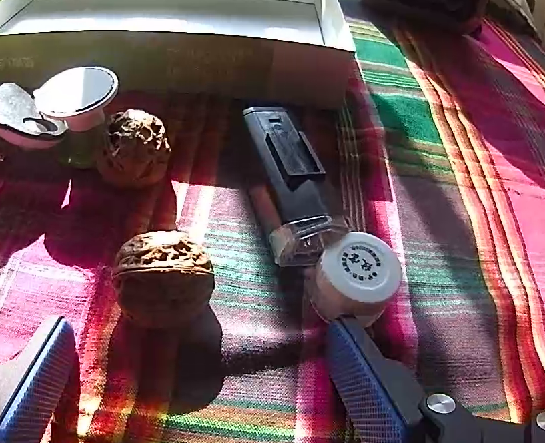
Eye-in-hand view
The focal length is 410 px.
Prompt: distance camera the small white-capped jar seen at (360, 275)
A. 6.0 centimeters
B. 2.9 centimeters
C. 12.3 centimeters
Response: C

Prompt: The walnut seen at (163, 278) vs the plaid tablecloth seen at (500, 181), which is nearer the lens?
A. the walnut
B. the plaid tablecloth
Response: A

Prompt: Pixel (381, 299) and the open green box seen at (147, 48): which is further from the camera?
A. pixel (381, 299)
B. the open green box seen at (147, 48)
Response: B

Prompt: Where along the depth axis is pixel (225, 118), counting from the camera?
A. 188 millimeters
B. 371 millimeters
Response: A

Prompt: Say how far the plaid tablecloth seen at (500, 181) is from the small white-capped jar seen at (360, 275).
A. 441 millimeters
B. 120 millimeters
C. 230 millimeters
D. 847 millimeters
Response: B

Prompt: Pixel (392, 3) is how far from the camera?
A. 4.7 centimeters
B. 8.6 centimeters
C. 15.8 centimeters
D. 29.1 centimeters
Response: D

